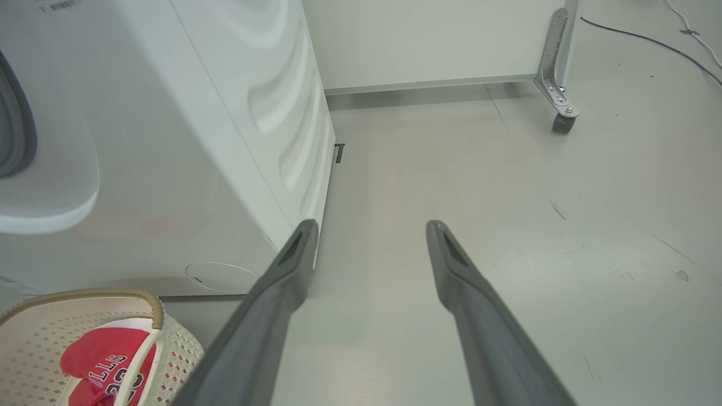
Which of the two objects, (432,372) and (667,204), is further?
(667,204)

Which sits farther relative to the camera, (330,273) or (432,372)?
(330,273)

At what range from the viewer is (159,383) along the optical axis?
0.976 feet

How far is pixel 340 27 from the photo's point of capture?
2.212 feet

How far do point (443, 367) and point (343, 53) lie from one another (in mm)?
754

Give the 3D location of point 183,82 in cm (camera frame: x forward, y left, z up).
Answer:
(20.3, 13.5, 10.8)

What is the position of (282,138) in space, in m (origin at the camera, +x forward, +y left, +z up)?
(0.385, 0.112, 0.121)

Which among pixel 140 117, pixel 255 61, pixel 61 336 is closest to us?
pixel 140 117

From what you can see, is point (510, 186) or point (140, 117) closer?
point (140, 117)

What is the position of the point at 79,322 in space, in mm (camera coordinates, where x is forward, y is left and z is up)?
(394, 426, -149)

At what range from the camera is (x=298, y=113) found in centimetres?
46.5

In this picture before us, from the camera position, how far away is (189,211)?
29.6 centimetres

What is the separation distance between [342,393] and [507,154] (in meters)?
0.609

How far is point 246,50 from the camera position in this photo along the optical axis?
0.987 ft

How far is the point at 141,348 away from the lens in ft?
0.929

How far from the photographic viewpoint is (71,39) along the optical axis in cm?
16.9

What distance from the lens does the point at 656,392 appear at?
31.4 cm

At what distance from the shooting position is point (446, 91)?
88.3 cm

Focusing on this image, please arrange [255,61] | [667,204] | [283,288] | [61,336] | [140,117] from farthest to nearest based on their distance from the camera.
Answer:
1. [667,204]
2. [61,336]
3. [255,61]
4. [140,117]
5. [283,288]

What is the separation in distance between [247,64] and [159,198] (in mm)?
173

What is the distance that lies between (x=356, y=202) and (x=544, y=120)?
0.548m

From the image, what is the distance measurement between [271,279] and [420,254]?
0.447 m

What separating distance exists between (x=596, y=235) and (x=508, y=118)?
411mm
